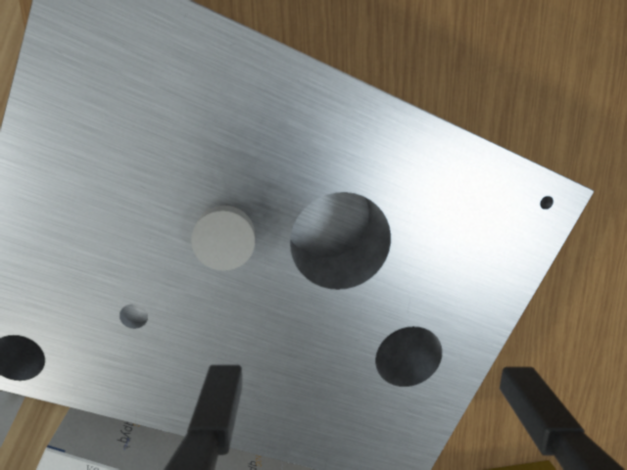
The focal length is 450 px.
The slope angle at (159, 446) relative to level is 90 degrees.
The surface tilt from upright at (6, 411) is 21 degrees.
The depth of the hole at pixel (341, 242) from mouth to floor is 3.8 centimeters.
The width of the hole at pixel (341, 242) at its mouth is 4.1 centimeters.
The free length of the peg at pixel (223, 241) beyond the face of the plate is 0.9 centimeters.
